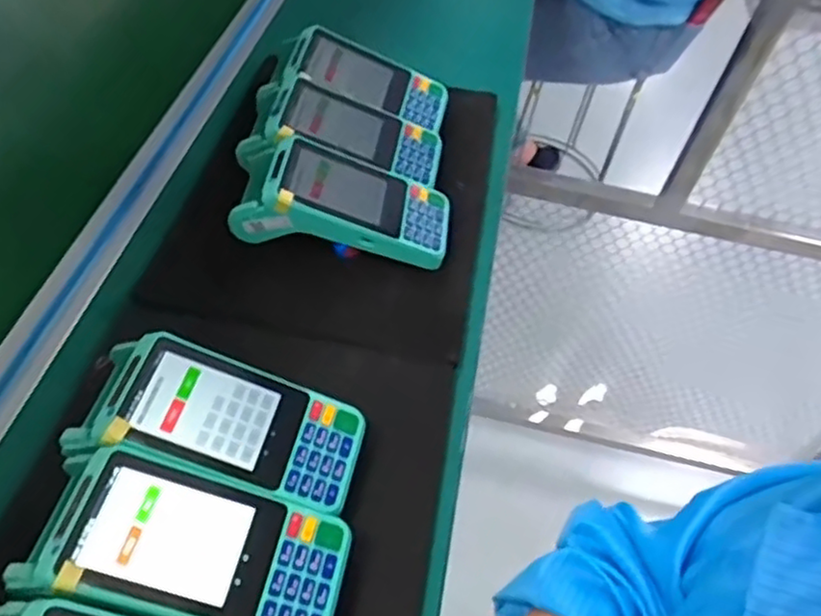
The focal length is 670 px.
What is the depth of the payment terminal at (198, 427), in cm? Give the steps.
Opposite edges: (60, 435), (346, 499)
True size: about 17.7 cm
Size in pixels = sqrt((346 - 60)^2 + (499 - 435)^2) = 293 px
Distance from the camera = focal length * true size / size in pixels = 670 * 17.7 / 293 = 40.5 cm
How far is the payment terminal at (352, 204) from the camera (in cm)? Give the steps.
Opposite edges: (228, 213), (446, 246)
True size: about 17.8 cm
Size in pixels = sqrt((446 - 228)^2 + (246 - 213)^2) = 220 px
Distance from the camera = focal length * true size / size in pixels = 670 * 17.8 / 220 = 54.2 cm
